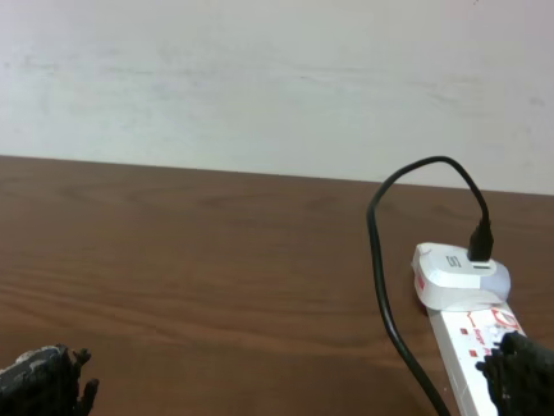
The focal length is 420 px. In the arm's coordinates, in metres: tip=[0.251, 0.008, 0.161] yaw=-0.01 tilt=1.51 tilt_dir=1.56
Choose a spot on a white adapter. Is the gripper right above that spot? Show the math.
White adapter: pixel (462, 287)
Going straight down, the gripper lands: below the picture
Error right in the picture ≈ 0.145 m
Error up in the picture ≈ 0.193 m
Picture right, in the arm's axes = (cos(yaw), sin(yaw)) = (cos(-0.01), sin(-0.01)) = (1.000, -0.010)
Picture up, in the arm's axes = (-sin(yaw), cos(yaw)) = (0.010, 1.000)
Move = error right × picture right + error up × picture up = 0.145 × (1.000, -0.010) + 0.193 × (0.010, 1.000) = (0.147, 0.192) m
Goal = tip + move = (0.251, 0.008) + (0.147, 0.192) = (0.398, 0.200) m
Distance to move = √(0.147² + 0.192²) = 0.242 m
Lined up (within 0.02 m)? 0.242 ≥ 0.02, so no
